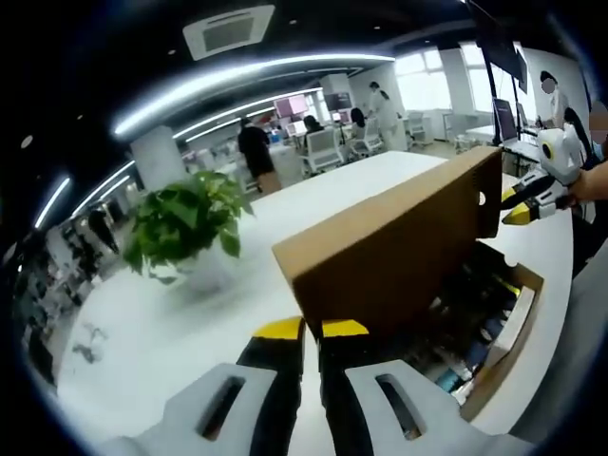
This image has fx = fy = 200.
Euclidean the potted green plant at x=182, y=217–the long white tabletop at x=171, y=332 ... 0.31 m
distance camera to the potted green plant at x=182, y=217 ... 0.30 m
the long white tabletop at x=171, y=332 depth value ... 0.36 m
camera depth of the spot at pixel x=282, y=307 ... 0.38 m
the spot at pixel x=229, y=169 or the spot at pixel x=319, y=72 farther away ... the spot at pixel x=319, y=72
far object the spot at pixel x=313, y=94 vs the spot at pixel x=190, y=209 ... the spot at pixel x=313, y=94
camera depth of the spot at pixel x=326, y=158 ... 2.74 m
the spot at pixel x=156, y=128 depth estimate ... 3.60 m
